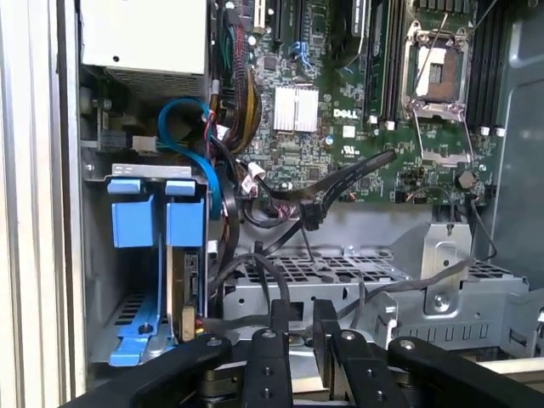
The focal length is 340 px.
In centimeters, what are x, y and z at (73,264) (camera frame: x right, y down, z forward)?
(-10.8, 3.1, 18.1)

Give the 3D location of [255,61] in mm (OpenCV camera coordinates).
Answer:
(-17, -142, 325)

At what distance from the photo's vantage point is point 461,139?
0.380m

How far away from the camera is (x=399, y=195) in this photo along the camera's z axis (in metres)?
0.369

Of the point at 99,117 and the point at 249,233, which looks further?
the point at 249,233

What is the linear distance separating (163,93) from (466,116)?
12.93 inches

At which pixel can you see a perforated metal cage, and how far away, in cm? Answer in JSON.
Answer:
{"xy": [340, 273], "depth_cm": 31.6}

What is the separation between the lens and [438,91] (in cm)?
36.3

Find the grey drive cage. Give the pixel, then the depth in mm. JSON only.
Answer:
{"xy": [95, 255], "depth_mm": 212}

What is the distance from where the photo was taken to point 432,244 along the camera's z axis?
29.9 cm

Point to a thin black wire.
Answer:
(241, 322)

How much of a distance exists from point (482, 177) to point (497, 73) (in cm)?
11.7

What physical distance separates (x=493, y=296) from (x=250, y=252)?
0.242 metres

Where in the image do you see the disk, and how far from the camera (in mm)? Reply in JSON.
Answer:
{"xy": [184, 223], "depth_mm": 200}

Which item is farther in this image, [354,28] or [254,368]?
[354,28]

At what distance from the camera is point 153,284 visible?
0.327 metres

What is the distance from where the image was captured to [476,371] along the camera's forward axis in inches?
3.76

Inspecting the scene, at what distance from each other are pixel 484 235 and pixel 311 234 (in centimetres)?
21.3

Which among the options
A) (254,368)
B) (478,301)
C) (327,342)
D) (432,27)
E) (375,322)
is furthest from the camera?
(432,27)

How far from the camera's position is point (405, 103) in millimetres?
359

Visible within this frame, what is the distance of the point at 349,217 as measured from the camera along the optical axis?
0.381 meters

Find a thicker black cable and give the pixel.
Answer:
(342, 183)
